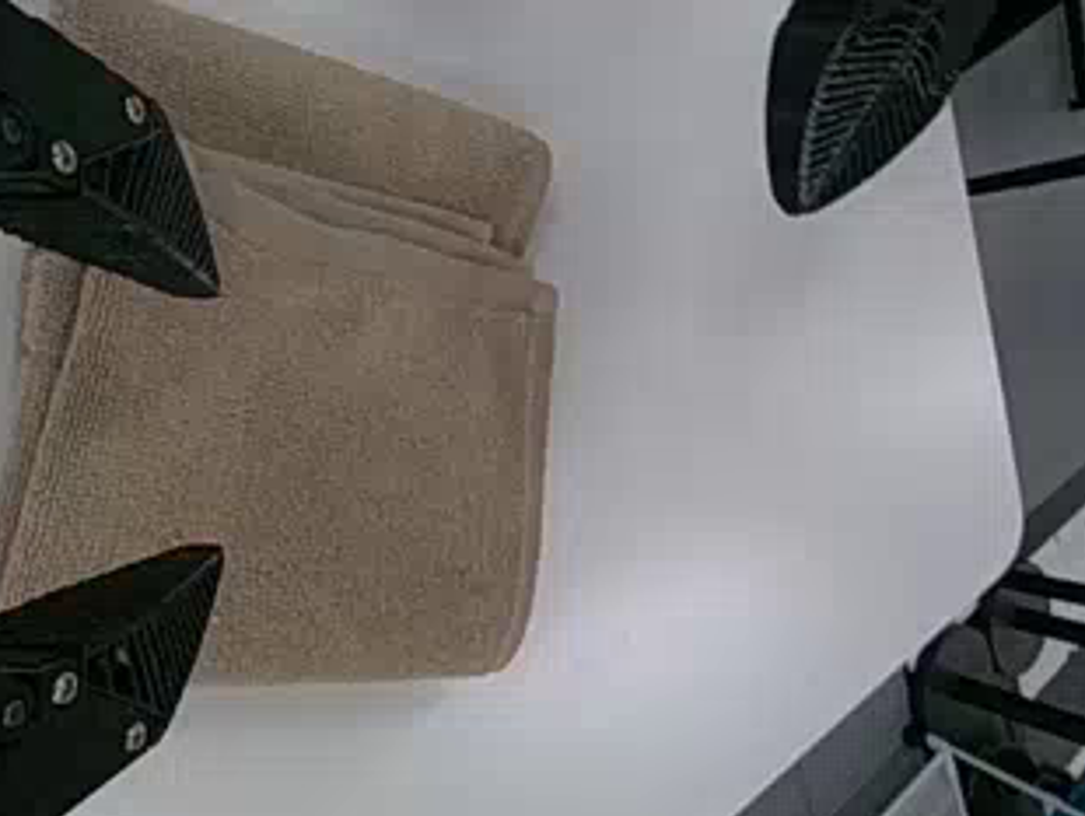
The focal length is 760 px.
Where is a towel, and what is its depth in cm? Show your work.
Location: (299, 422)
Edges: (255, 679), (291, 134)
Apparent span = √((291 − 255)² + (679 − 134)²) = 546 px
Real span ≈ 18.8 cm
Distance from the camera = focal length × real span / apparent span = 760 × 18.8 / 546 = 26.2 cm
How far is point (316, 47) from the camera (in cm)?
29.0
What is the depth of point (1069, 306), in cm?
214.9
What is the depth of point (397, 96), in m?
0.279
